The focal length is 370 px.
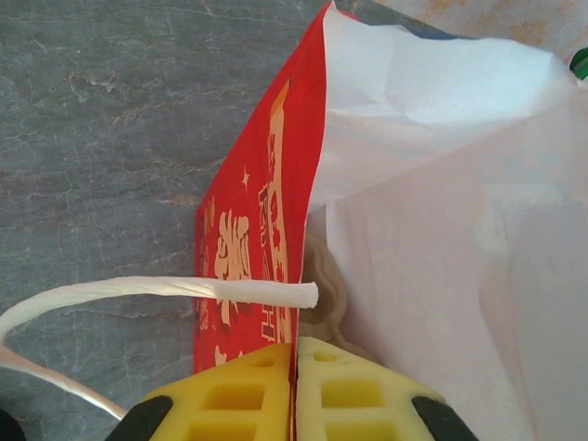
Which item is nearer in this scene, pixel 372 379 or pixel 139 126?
pixel 372 379

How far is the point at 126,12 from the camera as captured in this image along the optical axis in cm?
35.0

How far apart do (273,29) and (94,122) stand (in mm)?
219

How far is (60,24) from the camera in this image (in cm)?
32.5

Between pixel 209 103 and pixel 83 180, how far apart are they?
138 mm

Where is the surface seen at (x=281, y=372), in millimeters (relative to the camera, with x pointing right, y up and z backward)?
(-3, -30, -72)

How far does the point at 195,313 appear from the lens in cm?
31.8

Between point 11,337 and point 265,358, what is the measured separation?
0.288m

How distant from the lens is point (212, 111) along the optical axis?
36.4cm

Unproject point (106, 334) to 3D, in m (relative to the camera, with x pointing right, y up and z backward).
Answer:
(-0.153, -0.093, -0.294)

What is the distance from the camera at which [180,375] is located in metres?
0.308

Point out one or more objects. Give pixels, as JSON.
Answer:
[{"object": "white twisted-paper handle", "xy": [137, 289]}]

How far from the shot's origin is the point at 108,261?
30.4cm

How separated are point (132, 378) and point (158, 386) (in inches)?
0.87

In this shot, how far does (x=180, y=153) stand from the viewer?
34.4cm

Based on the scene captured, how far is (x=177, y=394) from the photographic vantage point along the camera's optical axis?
0.212 feet

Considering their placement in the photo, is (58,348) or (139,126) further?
(139,126)
